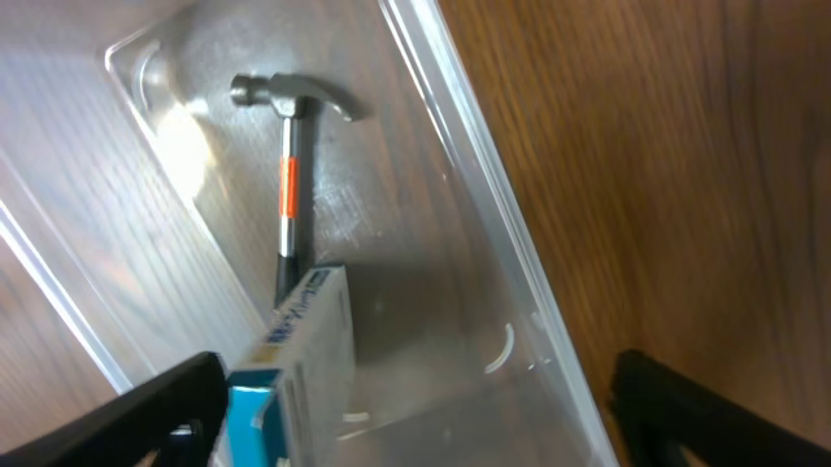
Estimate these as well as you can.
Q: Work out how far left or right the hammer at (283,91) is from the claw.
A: left by 7.4 centimetres
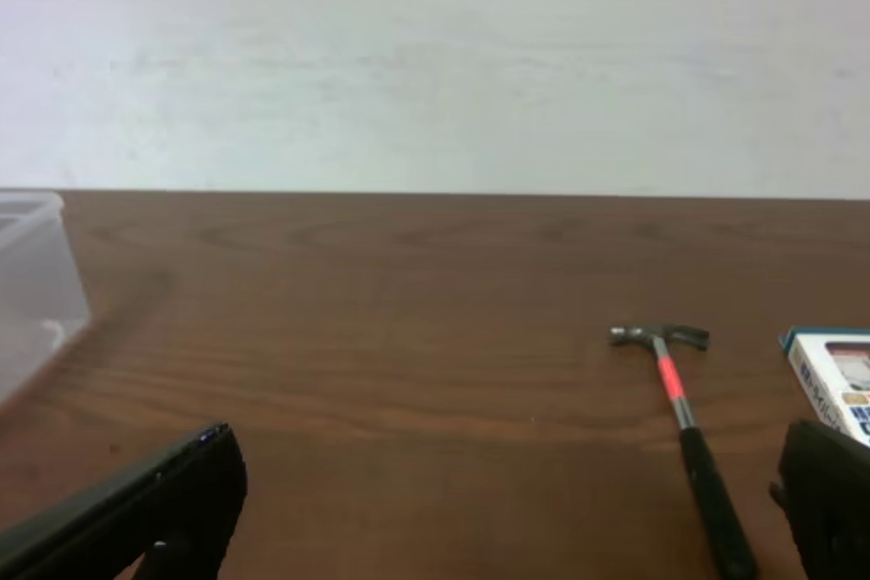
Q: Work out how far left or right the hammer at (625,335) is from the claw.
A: right by 8.6 centimetres
